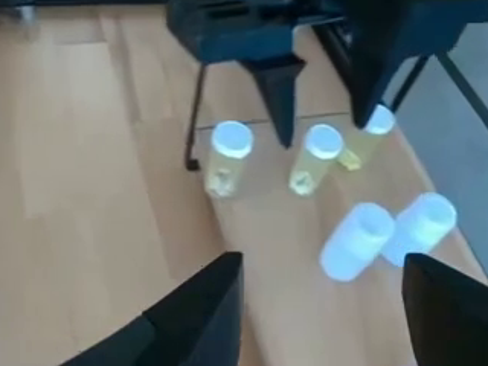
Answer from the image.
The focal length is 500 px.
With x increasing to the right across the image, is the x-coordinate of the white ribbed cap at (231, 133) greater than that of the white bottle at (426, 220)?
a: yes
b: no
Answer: b: no
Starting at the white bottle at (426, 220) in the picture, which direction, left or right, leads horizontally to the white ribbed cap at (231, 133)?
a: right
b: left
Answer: b: left
